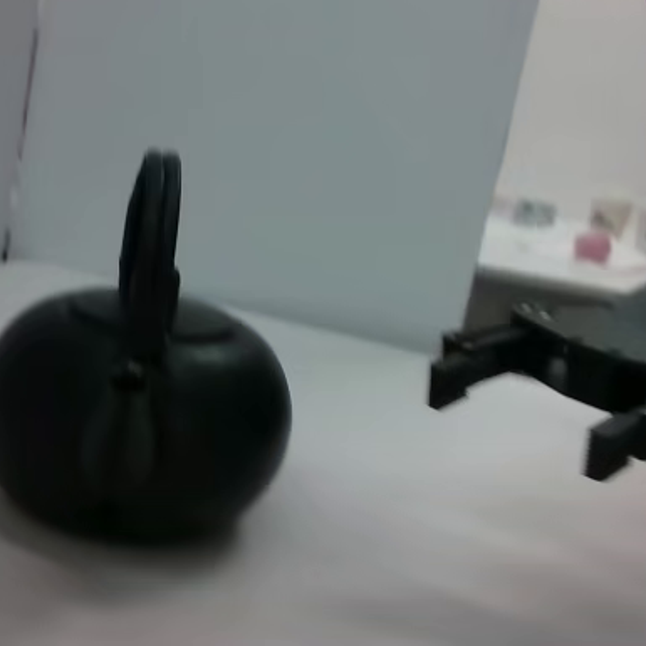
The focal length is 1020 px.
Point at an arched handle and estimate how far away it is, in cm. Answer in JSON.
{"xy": [150, 281], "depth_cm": 38.2}
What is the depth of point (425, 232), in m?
0.797
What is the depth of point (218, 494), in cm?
39.2
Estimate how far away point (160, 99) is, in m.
0.850
